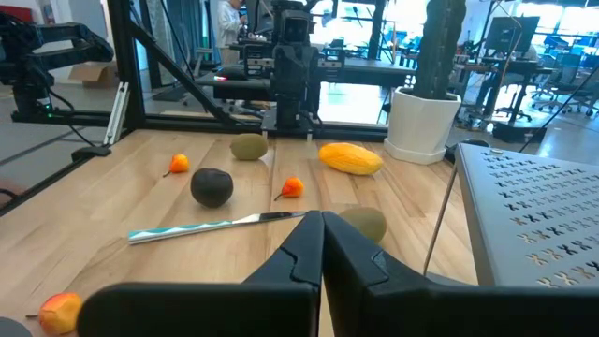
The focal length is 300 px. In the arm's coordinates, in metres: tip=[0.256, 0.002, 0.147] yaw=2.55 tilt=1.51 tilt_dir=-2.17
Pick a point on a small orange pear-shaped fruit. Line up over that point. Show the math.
Small orange pear-shaped fruit: pixel (292, 190)
Where the gripper would land: below the image
Offset right in the image: about -0.007 m
Offset up in the image: about 0.322 m
Image right, in the arm's axes = (cos(yaw), sin(yaw)) = (cos(2.55), sin(2.55)) = (-0.830, 0.558)
Image up, in the arm's axes = (-sin(yaw), cos(yaw)) = (-0.558, -0.830)
Move = offset right * image right + offset up * image up = -0.007 * (-0.830, 0.558) + 0.322 * (-0.558, -0.830) = (-0.174, -0.271) m
Goal = tip + move = (0.256, 0.002) + (-0.174, -0.271) = (0.082, -0.269) m
Distance to move = sqrt((-0.174)^2 + (-0.271)^2) = 0.322 m
Lined up before the move (within 0.02 m)? 0.322 >= 0.02, so no
